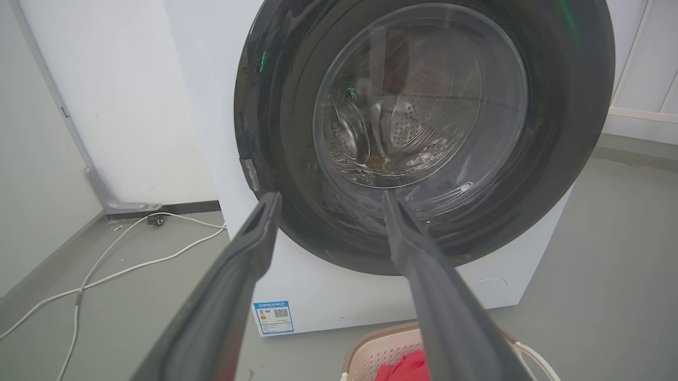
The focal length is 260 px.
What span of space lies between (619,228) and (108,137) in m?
1.920

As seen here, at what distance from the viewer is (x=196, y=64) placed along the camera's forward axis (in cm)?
32.4

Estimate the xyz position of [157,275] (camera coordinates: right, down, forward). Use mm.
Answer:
(-613, 318, 860)

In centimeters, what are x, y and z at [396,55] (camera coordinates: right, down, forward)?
(8.1, -17.8, 36.4)

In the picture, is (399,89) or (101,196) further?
(101,196)

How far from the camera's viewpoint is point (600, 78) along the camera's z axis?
33.0 centimetres

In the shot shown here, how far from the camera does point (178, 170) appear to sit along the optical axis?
1076mm

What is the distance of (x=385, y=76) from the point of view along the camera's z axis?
0.385m

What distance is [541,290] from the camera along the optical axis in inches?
27.38

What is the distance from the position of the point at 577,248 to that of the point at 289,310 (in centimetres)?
92.0

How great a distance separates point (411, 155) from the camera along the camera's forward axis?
46.2 cm

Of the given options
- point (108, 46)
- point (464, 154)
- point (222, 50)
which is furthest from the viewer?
point (108, 46)

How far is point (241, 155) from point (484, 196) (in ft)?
1.295

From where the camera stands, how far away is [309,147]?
383mm

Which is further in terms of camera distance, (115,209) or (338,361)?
(115,209)

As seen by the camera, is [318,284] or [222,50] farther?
[318,284]

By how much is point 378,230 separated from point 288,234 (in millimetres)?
151

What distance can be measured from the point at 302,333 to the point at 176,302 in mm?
391

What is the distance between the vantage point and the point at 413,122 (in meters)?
0.438

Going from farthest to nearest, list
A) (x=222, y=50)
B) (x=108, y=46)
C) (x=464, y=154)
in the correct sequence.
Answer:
(x=108, y=46) → (x=464, y=154) → (x=222, y=50)

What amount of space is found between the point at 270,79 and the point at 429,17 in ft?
0.698

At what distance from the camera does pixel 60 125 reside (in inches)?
35.33

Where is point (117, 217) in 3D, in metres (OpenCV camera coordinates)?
(-0.991, 0.163, 1.134)
